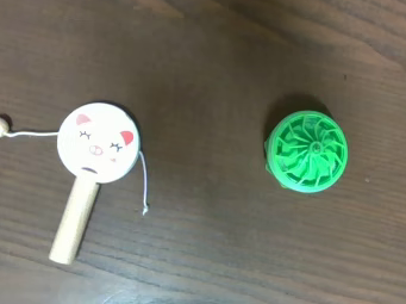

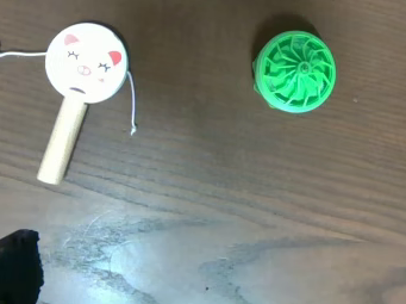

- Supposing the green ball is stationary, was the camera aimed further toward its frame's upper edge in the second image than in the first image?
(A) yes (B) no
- B
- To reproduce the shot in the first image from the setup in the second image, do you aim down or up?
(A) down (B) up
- B
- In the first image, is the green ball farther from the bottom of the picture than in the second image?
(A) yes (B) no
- B
